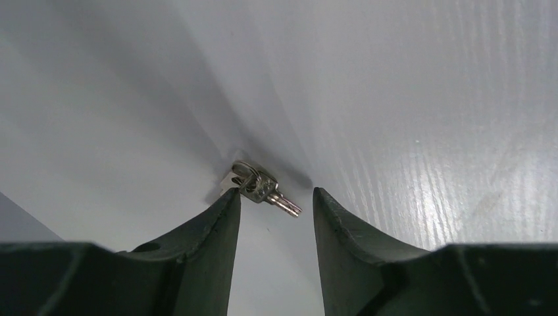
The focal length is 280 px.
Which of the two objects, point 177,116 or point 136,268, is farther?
point 177,116

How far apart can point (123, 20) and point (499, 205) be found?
0.642 feet

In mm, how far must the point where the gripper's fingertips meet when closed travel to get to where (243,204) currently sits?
33

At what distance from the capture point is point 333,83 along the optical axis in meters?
0.118

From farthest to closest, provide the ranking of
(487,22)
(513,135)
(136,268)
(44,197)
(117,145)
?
(44,197) > (117,145) > (513,135) > (487,22) > (136,268)

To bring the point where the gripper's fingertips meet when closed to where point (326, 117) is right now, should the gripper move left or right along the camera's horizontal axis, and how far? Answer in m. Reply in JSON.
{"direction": "right", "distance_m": 0.023}

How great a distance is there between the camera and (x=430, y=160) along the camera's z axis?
0.133 meters

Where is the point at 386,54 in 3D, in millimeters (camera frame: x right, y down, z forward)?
(40, -40, 107)

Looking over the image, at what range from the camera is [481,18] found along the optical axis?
0.095 metres

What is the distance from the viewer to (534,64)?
0.101m

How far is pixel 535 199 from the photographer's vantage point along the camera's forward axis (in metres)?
0.137

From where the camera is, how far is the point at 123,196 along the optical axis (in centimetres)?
18.6

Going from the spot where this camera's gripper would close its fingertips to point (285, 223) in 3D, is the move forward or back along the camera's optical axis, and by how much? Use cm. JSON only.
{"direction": "forward", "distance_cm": 2.8}

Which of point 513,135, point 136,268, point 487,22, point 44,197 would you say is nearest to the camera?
point 136,268

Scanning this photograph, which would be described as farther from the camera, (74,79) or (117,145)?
(117,145)

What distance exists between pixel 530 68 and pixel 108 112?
18.6 centimetres

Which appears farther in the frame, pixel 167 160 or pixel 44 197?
pixel 44 197

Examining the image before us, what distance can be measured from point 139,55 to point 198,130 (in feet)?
0.138

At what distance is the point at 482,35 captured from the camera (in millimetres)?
98

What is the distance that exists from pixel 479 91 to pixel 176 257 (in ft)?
0.400

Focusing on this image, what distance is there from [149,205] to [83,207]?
56 mm

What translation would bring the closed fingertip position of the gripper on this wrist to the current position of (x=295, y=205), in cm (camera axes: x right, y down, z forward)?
(1.1, 0.9, 1.6)

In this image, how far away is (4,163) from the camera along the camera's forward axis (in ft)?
0.605

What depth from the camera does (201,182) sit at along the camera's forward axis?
0.166m

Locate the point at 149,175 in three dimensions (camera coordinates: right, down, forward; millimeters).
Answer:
(-80, 10, 170)

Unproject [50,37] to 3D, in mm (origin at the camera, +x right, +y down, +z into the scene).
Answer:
(-102, -54, 125)

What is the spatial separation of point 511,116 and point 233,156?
126 mm
